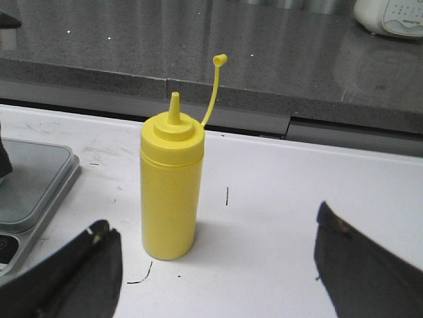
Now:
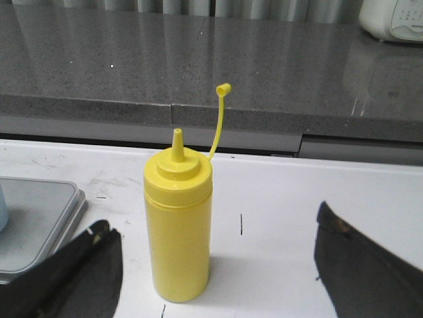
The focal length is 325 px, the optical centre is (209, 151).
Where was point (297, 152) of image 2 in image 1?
[285, 135]
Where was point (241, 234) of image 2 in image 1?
[226, 205]
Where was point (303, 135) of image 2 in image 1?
[291, 118]
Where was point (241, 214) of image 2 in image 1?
[228, 188]
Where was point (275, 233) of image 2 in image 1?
[259, 205]
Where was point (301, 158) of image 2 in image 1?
[288, 140]
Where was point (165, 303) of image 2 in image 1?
[152, 260]
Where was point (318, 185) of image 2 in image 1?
[302, 165]
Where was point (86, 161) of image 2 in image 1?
[80, 130]
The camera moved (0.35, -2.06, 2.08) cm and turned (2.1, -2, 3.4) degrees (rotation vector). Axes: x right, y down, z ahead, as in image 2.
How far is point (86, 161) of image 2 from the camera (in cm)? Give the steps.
Match in image 1: (80, 130)
Lens distortion: small
Without the rotation = (80, 130) rotated by (-2.1, 2, -3.4) degrees = (92, 149)
Shift in y = 149 - 161 = -12 px
Pixels from centre = 149 - 151 = -2 px
Depth = (focal length * move down - pixels from centre * move ahead) / shift = (325 * (-2.06) - (-2) * 2.08) / (-12) = (-669.5 - (-4.16)) / (-12) = -665.34 / (-12) = 55.4 cm
